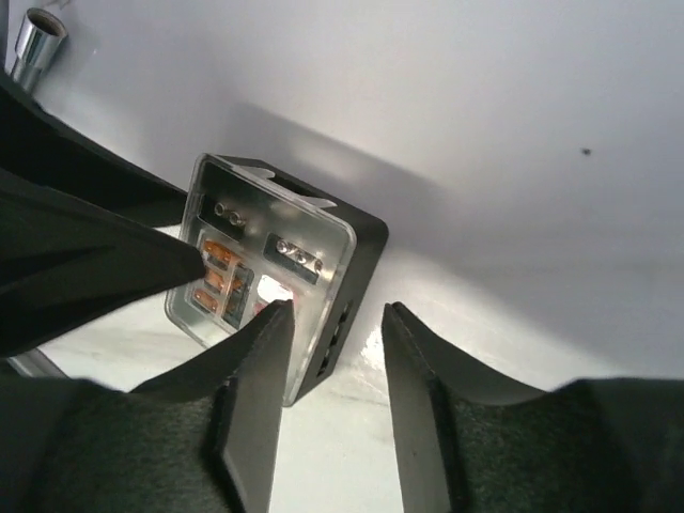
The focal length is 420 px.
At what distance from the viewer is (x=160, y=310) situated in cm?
28.1

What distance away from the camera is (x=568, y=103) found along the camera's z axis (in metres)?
0.16

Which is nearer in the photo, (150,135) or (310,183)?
(310,183)

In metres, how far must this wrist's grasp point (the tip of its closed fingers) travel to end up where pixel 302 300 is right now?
0.03

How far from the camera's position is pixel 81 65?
0.29 metres

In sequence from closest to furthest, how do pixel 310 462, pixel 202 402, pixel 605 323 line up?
pixel 202 402 → pixel 605 323 → pixel 310 462

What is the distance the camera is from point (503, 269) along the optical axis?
0.600 feet

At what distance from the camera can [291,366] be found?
18.4 cm

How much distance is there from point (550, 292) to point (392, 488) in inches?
5.19

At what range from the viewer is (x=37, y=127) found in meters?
0.18

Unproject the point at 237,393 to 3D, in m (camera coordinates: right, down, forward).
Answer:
(-0.020, 0.025, 0.081)

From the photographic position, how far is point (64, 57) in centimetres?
29.2

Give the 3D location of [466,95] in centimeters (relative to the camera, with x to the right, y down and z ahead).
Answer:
(5.2, -7.0, 18.0)

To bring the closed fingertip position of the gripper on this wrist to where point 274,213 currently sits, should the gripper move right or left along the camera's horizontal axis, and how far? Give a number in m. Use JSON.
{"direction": "left", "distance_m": 0.023}

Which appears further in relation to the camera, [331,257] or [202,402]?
[331,257]

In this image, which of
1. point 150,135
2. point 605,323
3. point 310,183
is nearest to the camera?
point 605,323

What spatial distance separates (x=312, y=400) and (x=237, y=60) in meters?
0.19

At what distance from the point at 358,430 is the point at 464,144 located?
0.505 feet

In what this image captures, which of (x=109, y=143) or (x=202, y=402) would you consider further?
(x=109, y=143)

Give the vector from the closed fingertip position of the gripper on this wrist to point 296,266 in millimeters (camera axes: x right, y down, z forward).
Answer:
(-14, -16, 28)

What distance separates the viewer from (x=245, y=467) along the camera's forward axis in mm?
88

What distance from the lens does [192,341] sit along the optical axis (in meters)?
0.27

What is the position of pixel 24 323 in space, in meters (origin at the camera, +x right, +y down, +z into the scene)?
(-0.108, 0.021, 0.144)

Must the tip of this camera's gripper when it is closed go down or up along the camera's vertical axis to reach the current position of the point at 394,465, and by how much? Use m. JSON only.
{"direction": "down", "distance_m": 0.088}

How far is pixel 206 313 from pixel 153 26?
17.8 centimetres

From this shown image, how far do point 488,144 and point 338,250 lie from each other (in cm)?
7.8

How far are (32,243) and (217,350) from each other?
8.6cm
